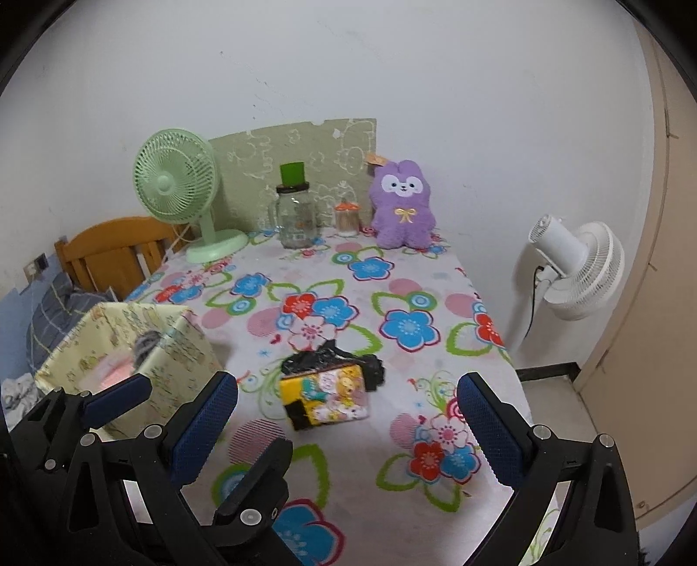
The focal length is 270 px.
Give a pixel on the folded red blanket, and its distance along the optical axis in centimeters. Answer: Can't see any folded red blanket.
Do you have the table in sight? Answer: Yes.
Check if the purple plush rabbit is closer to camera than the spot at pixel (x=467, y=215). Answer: Yes.
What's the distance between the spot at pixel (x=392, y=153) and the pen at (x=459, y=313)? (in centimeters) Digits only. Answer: Not in frame.
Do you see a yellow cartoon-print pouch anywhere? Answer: Yes.
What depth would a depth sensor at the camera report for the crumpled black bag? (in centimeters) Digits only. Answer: 25
